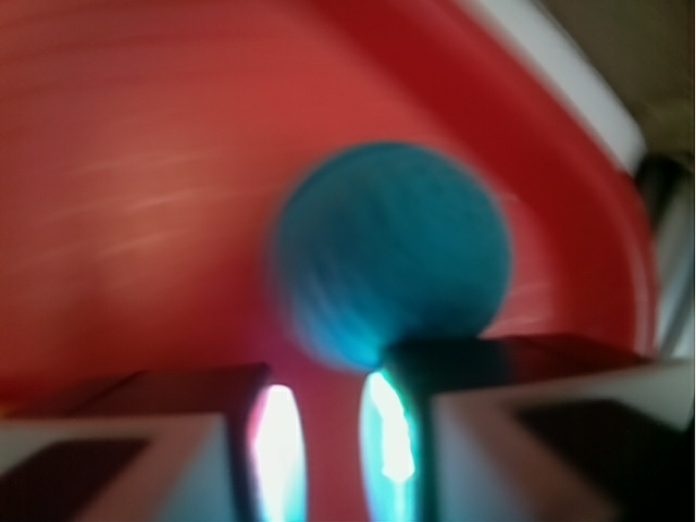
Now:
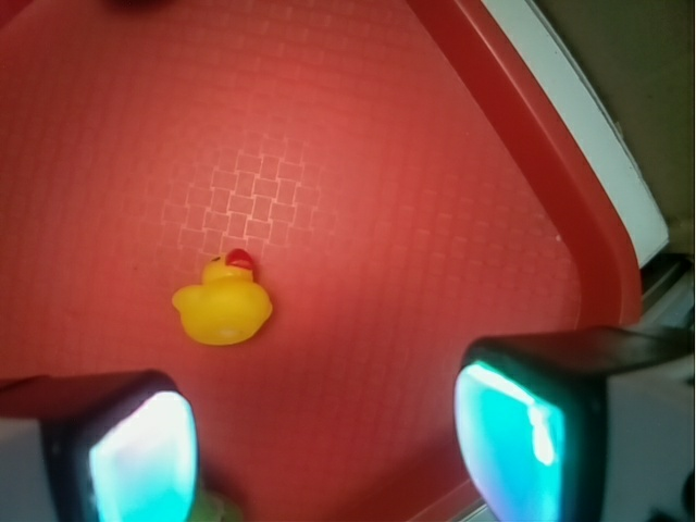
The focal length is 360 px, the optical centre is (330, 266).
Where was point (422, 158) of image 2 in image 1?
[309, 153]
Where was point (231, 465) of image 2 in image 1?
out of view
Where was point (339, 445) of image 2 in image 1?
out of view
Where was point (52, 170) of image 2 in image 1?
out of view
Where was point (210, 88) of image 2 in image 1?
out of view
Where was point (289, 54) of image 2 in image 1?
[26, 40]
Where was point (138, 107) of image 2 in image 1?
out of view
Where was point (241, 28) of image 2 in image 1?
out of view
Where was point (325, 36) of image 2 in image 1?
out of view
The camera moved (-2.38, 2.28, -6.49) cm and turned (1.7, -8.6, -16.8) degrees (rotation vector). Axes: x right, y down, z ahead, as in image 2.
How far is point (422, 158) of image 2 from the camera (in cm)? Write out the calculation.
Same point in image 1: (309, 153)
Lens distortion: small
Corrected for the turn = (309, 153) rotated by (-1.7, 8.6, 16.8) degrees = (394, 170)
Shift in x = 394 - 422 = -28 px
Pixels from centre = 394 - 330 = 64 px
Depth = (focal length · move right - pixels from centre · move ahead) / shift = (360 · (-2.38) - 64 · (-6.49)) / (-28) = (-856.8 - (-415.36)) / (-28) = -441.44 / (-28) = 15.8 cm
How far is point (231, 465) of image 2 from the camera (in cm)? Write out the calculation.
Same point in image 1: out of view, so can't triangulate
Depth ≈ 14.6 cm
